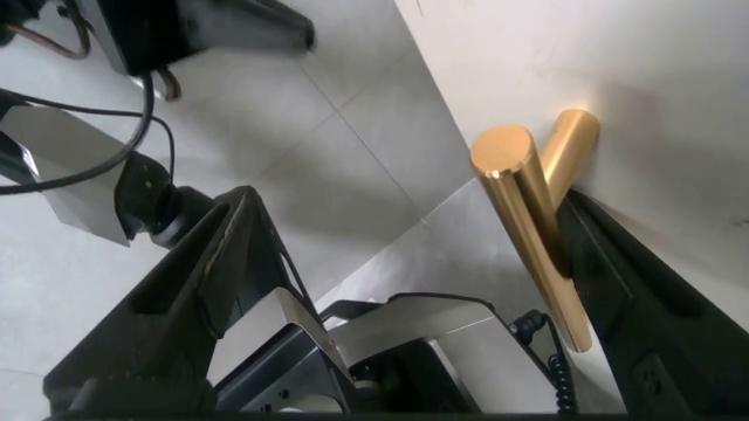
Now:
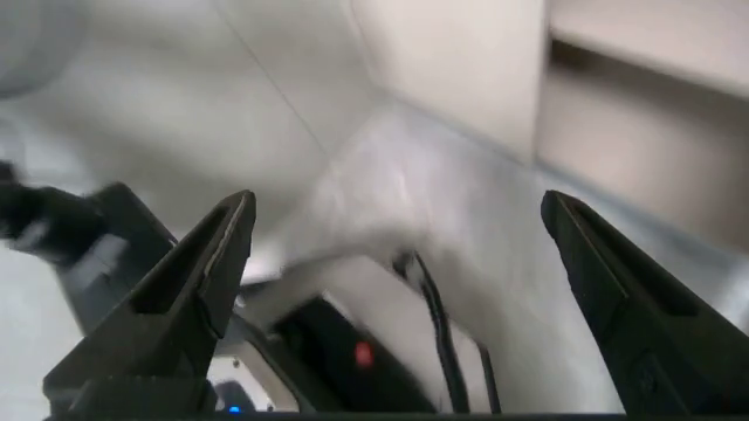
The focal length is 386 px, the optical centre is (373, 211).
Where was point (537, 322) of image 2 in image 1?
out of view
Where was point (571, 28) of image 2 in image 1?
out of view
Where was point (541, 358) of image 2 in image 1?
out of view
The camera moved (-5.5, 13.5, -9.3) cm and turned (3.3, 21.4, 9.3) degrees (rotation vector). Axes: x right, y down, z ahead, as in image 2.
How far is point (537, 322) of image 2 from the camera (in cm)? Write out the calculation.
Same point in image 1: out of view, so can't triangulate
Depth by eye: about 72.1 cm
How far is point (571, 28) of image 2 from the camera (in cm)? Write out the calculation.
Same point in image 1: out of view, so can't triangulate
Depth by eye: about 37.4 cm
